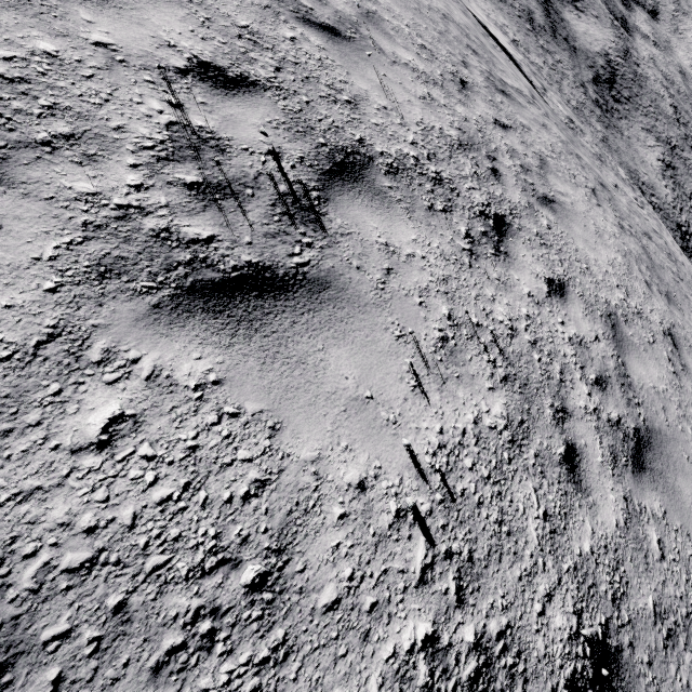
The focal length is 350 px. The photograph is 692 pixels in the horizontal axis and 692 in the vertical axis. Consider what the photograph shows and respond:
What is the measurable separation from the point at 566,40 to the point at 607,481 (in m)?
75.8

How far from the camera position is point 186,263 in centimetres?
186

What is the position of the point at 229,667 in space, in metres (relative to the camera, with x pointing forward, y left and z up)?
(1.25, 0.42, -1.16)

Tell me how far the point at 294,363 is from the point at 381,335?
70cm

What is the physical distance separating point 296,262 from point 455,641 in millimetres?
2248

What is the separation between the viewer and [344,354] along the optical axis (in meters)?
2.12

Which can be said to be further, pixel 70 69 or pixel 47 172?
pixel 70 69

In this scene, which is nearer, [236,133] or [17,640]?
[17,640]

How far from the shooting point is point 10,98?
1.76 metres

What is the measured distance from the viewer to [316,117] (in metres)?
3.15

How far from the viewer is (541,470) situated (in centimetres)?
255

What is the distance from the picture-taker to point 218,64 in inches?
108

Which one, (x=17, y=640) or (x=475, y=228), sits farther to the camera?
(x=475, y=228)

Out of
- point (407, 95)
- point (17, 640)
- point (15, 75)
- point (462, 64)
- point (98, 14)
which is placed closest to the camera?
point (17, 640)

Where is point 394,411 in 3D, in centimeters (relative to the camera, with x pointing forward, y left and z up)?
(212, -29, -40)

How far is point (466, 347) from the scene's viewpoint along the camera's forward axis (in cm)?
277

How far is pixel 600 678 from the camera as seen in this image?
2.03 metres

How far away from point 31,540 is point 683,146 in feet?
349

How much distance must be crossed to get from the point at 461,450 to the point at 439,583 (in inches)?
30.2

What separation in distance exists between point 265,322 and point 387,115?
10.9 feet

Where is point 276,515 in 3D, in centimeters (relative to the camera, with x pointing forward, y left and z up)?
(153, 31, -75)

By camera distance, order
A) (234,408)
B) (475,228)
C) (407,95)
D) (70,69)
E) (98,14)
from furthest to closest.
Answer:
(407,95) > (475,228) > (98,14) > (70,69) > (234,408)

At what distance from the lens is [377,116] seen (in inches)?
149
